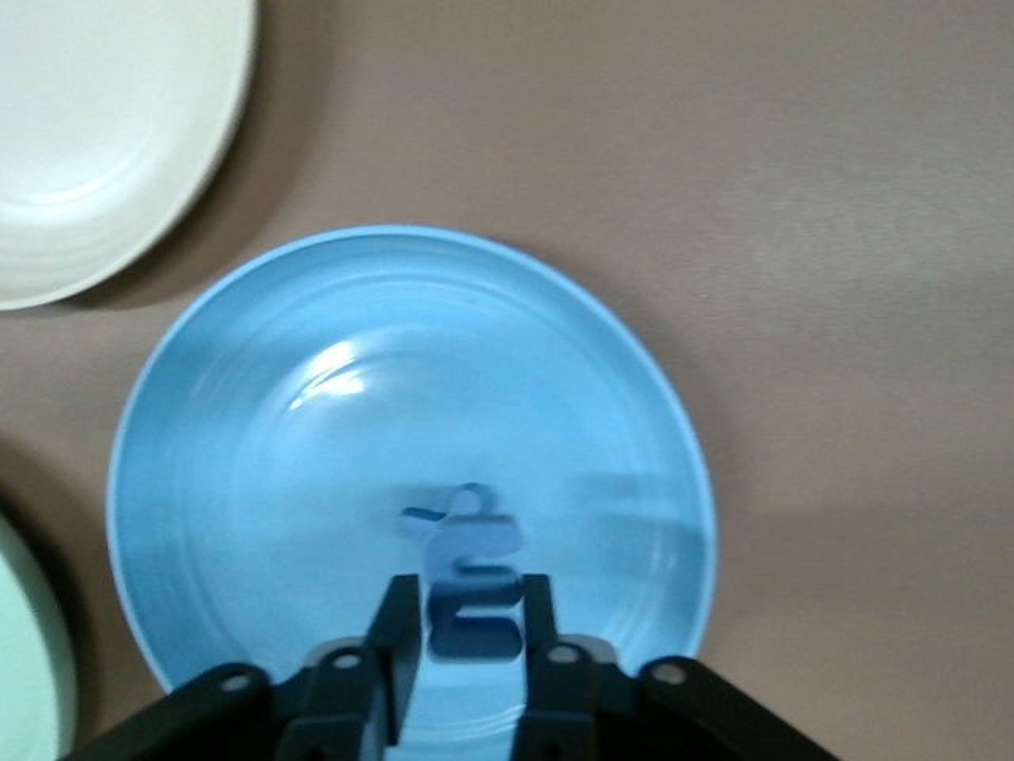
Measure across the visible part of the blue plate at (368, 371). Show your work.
Actual size ≈ 18.8 cm
Edge pixels: (114, 462), (696, 442)
Size in pixels = √((696 − 114)² + (462 − 442)²) = 582 px
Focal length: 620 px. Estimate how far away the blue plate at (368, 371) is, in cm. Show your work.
Distance from the camera = focal length × actual size ÷ size in pixels = 620 × 18.8 ÷ 582 = 20.0 cm
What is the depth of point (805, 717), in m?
0.211
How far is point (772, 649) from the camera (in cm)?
21.0
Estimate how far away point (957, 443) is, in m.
0.194
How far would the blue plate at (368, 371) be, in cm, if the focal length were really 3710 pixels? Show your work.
Distance from the camera = focal length × actual size ÷ size in pixels = 3710 × 18.8 ÷ 582 = 119.8 cm
